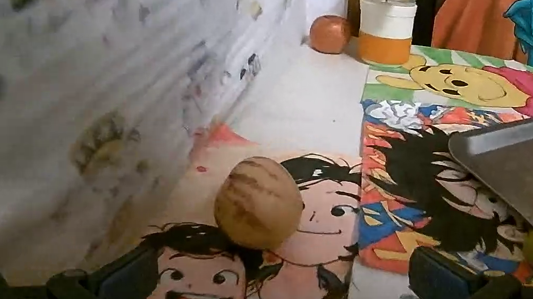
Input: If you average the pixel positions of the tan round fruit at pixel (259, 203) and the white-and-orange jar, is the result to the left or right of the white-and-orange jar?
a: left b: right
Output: a
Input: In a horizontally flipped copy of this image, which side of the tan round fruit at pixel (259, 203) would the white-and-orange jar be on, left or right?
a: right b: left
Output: b
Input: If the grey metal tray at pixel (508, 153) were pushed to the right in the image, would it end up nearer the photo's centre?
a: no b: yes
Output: a
